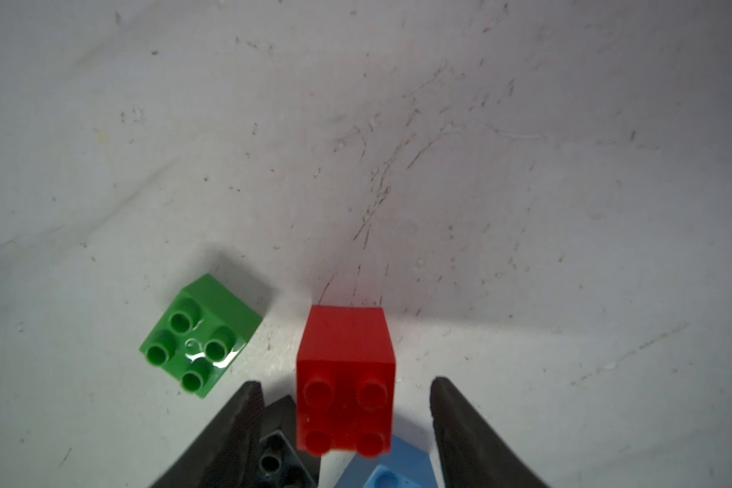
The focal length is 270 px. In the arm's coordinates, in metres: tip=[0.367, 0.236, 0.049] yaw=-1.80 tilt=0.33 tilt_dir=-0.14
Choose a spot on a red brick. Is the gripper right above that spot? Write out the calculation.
Red brick: at (345, 380)
Spot straight below the gripper: (345, 395)
Error right in the picture ≈ 0.000 m
Error up in the picture ≈ 0.010 m
Picture right, in the arm's axes = (cos(yaw), sin(yaw)) = (cos(-1.80), sin(-1.80)) = (-0.227, -0.974)
Picture up, in the arm's axes = (-sin(yaw), cos(yaw)) = (0.974, -0.227)
Move = error right × picture right + error up × picture up = 0.000 × (-0.227, -0.974) + 0.010 × (0.974, -0.227) = (0.010, -0.002) m
Target = tip + move = (0.367, 0.236) + (0.010, -0.002) = (0.377, 0.234) m
Length of the move = √(0.010² + (-0.002)²) = 0.010 m
Lined up (within 0.02 m)? 0.010 < 0.02, so yes
